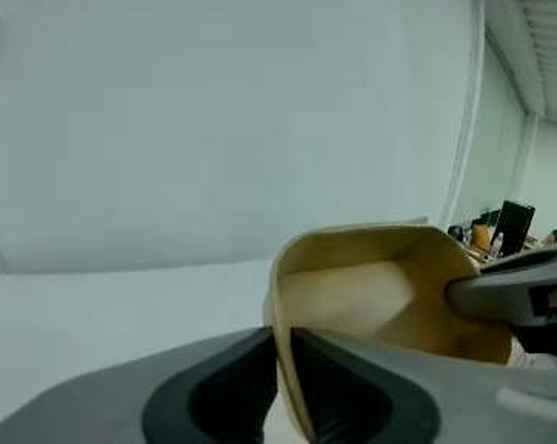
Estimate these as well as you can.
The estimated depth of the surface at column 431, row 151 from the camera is 37.4 in.
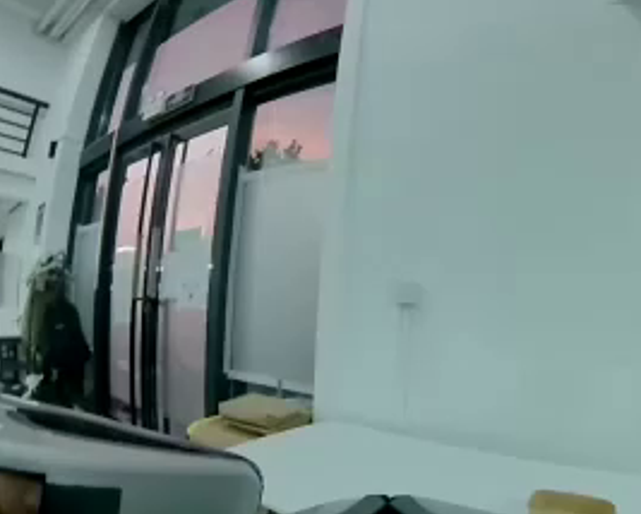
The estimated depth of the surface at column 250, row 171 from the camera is 90.4 in.
